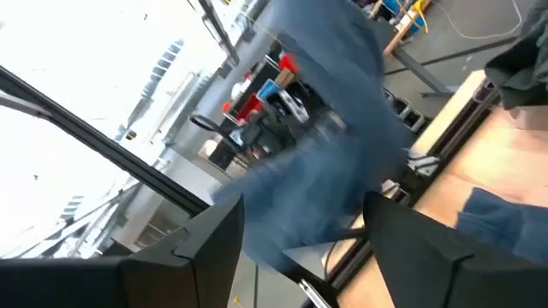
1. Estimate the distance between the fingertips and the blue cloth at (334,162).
0.020 metres
